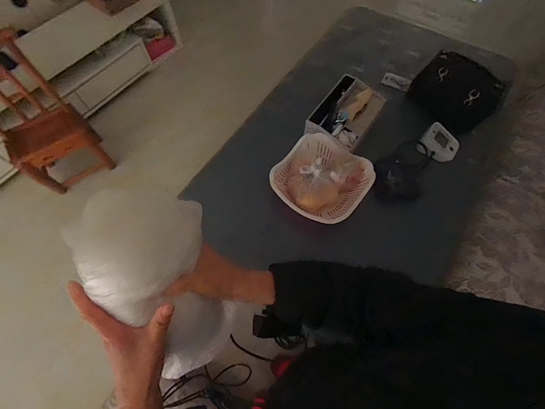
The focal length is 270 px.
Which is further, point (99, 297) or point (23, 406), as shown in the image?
point (23, 406)

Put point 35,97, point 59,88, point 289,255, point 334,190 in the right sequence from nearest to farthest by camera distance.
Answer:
point 334,190 < point 289,255 < point 35,97 < point 59,88

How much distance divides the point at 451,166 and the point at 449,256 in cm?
32.3

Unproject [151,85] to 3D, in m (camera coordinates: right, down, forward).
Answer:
(-0.887, -0.874, 1.946)

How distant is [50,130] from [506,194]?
2331 millimetres

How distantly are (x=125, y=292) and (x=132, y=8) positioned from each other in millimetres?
2193

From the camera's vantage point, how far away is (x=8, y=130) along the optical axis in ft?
4.50

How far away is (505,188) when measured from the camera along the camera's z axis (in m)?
1.25

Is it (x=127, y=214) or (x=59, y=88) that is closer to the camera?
(x=127, y=214)

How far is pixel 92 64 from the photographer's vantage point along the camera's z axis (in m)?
1.74

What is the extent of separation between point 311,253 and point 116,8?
204.6 cm

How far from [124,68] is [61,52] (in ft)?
1.15

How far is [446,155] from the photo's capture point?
88.7 centimetres

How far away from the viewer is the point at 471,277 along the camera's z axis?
1034 millimetres

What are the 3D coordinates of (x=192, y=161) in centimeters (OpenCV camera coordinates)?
(-62.4, -33.3, 206.7)

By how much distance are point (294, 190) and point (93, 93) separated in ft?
5.75

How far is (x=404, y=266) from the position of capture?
85.0 centimetres

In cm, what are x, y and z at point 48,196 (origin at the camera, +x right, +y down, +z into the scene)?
(-135.8, -5.2, 161.5)

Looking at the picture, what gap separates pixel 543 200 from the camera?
112.7cm

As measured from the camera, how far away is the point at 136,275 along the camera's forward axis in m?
0.30

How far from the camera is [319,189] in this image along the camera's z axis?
772 millimetres

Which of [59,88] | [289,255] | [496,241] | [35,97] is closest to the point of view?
[289,255]

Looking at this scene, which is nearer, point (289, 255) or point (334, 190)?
point (334, 190)
